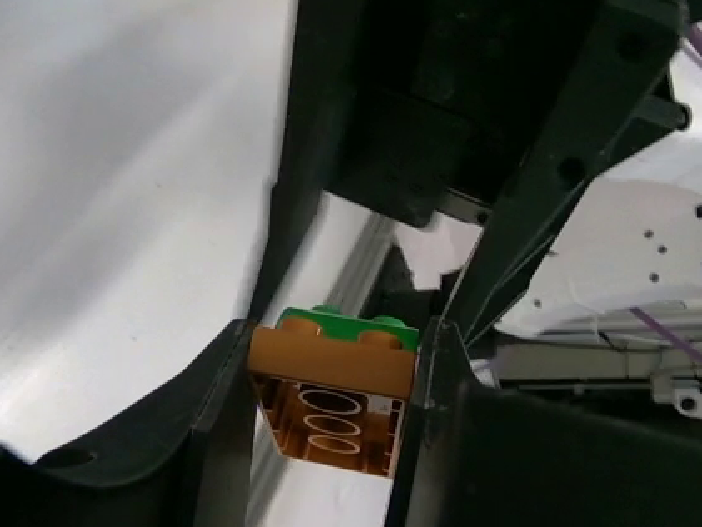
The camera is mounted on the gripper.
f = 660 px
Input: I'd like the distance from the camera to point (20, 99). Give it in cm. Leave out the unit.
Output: 32.5
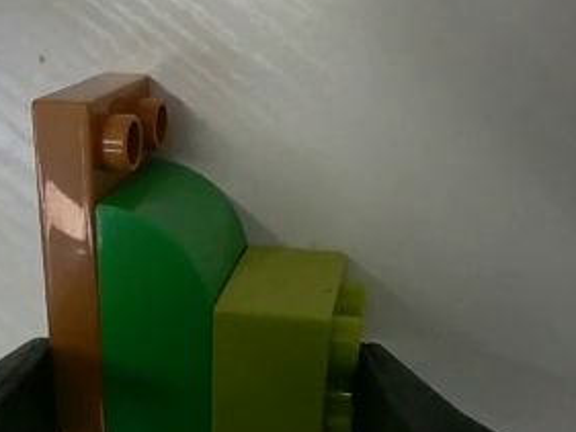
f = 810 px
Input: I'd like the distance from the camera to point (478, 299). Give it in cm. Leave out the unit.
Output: 15.3
